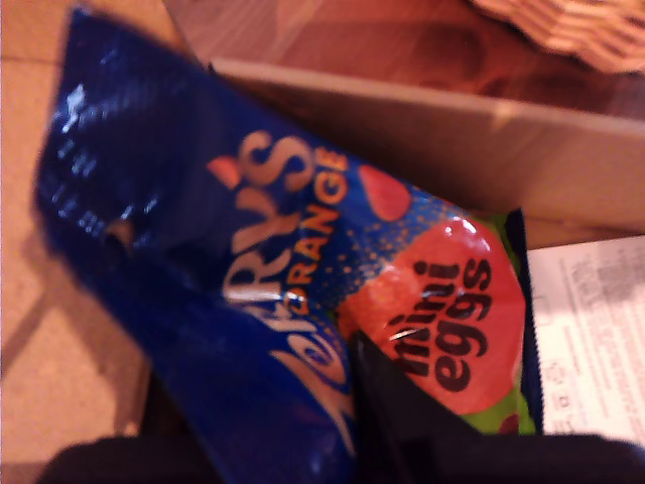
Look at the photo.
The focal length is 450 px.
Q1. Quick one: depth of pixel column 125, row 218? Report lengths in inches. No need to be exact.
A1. The camera is 4 in from pixel column 125, row 218.

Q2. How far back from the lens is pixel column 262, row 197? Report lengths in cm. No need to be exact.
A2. Roughly 11 cm.

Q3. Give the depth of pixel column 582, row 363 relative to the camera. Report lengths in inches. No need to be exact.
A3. That's 7 in.

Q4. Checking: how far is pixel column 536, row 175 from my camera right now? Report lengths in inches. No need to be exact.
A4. Maybe 6 in.

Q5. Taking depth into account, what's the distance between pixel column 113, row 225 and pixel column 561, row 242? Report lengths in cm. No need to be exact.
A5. Somewhere around 17 cm.

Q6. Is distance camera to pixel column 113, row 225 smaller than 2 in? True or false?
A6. False

